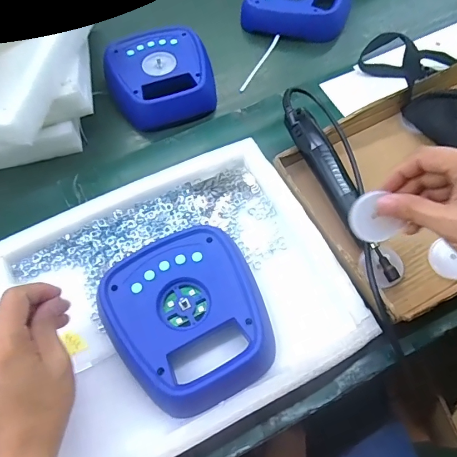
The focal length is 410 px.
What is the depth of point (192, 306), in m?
0.407
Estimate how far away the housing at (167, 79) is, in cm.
63.5
